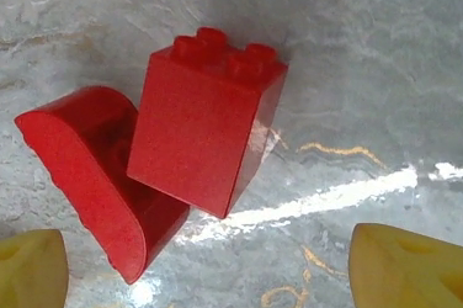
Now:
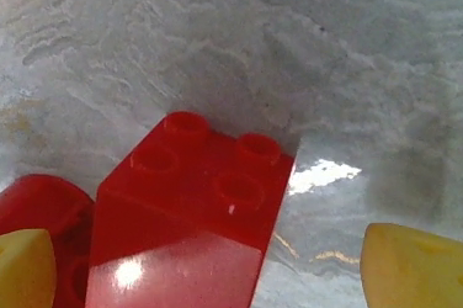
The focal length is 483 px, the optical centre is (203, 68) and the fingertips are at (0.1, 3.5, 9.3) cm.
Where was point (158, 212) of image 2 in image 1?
[189, 71]
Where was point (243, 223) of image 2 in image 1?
[247, 82]
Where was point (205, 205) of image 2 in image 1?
[221, 72]
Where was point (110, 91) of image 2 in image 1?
[157, 17]
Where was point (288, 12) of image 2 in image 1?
out of view
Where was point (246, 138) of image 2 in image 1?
[254, 45]
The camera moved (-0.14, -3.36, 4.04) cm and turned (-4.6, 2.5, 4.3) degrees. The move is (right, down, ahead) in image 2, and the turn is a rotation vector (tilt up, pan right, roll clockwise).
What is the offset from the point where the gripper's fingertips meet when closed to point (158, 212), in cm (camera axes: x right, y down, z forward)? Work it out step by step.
Same point in image 1: (189, 71)
Lens distortion: small
Without the rotation = (189, 71) rotated by (4.6, -2.5, -4.3) degrees = (167, 34)
Parallax in y = 34 - 212 = -178 px
Pixels from centre = 34 - 68 = -34 px
Depth = (focal length * move down - pixels from centre * move ahead) / parallax = (483 * (-3.36) - (-34) * 4.04) / (-178) = (-1622.88 - (-137.36)) / (-178) = -1485.52 / (-178) = 8.3 cm
Right of the camera = (x - centre x) * depth / focal length = (158 - 203) * 8.3 / 483 = -0.8 cm
Down from the camera = (y - centre y) * depth / focal length = (212 - 68) * 8.3 / 483 = 2.5 cm
From the fingertips = (right, down, depth) - fingertips = (-0.8, 2.5, 8.3) - (0.1, 3.5, 9.3) = (-0.9, -1.0, -1.0) cm
Between the fingers? maybe
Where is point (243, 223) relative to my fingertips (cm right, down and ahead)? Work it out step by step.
Same point in image 1: (247, 82)
Lens distortion: small
Without the rotation = (247, 82) rotated by (4.6, -2.5, -4.3) degrees = (225, 41)
Parallax in y = 41 - 223 = -182 px
Pixels from centre = 41 - 68 = -27 px
Depth = (focal length * move down - pixels from centre * move ahead) / parallax = (483 * (-3.36) - (-27) * 4.04) / (-182) = (-1622.88 - (-109.08)) / (-182) = -1513.8 / (-182) = 8.3 cm
Right of the camera = (x - centre x) * depth / focal length = (243 - 203) * 8.3 / 483 = 0.7 cm
Down from the camera = (y - centre y) * depth / focal length = (223 - 68) * 8.3 / 483 = 2.7 cm
From the fingertips = (right, down, depth) - fingertips = (0.7, 2.7, 8.3) - (0.1, 3.5, 9.3) = (0.6, -0.8, -1.0) cm
Between the fingers? maybe
